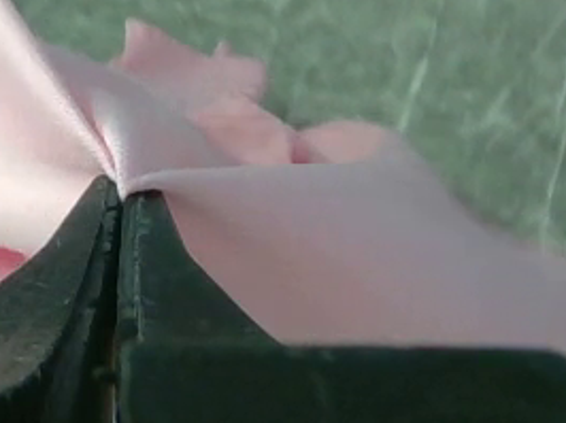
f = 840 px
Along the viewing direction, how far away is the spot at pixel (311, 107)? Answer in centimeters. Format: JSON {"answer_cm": 65.5}
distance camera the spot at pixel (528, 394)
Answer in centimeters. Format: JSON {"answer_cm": 3.6}
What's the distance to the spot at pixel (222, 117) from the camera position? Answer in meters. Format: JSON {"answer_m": 0.656}
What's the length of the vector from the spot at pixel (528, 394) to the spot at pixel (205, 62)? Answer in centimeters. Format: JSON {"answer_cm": 68.3}
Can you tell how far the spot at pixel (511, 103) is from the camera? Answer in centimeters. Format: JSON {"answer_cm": 60.1}
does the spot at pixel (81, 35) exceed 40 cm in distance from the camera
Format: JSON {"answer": true}
